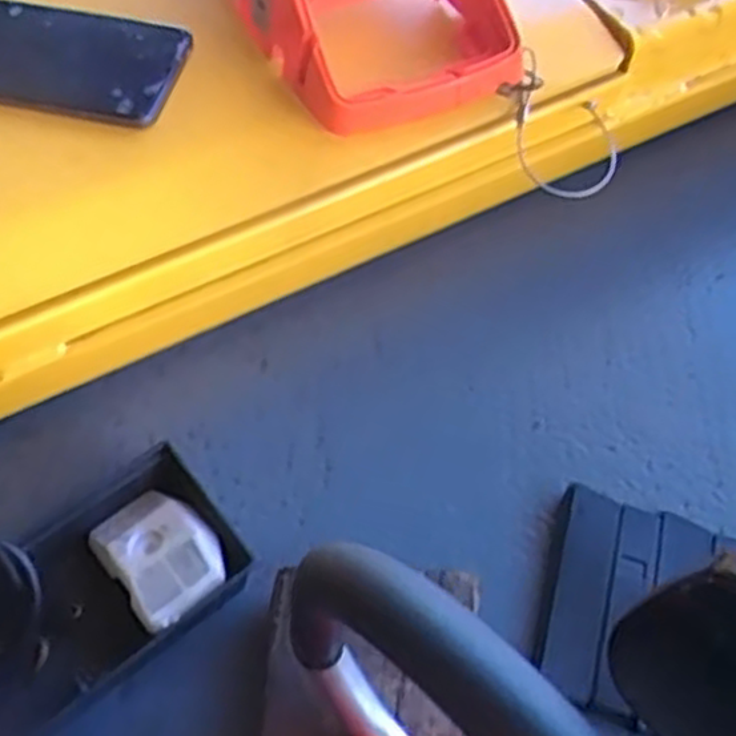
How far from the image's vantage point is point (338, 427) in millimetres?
595

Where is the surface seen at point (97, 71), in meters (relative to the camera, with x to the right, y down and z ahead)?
(-0.147, -0.161, 0.475)

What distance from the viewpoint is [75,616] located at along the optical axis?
527 mm

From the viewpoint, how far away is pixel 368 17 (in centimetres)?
55.3

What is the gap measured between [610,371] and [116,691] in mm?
359

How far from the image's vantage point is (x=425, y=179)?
0.502 metres

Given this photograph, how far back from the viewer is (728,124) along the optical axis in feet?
2.410

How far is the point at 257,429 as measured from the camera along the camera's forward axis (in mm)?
595

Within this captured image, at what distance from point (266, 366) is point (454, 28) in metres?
0.253

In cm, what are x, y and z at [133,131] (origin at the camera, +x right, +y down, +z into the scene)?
(-12.5, -12.6, 46.9)

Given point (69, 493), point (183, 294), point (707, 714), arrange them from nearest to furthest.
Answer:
point (707, 714) → point (183, 294) → point (69, 493)

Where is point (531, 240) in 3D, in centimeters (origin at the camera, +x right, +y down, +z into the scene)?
(11.8, -9.4, 66.4)

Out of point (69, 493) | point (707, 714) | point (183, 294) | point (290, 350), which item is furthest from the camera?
point (290, 350)

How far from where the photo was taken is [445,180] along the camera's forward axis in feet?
1.678

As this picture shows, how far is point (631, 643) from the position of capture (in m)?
0.291

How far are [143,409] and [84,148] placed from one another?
194 mm

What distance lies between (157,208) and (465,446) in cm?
24.9

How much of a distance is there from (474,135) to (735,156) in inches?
12.83

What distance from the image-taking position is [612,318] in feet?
2.082

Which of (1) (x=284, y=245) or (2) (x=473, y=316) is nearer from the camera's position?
(1) (x=284, y=245)

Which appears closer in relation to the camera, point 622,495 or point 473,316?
point 622,495

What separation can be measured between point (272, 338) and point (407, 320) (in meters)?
0.095

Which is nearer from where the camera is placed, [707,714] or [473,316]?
[707,714]
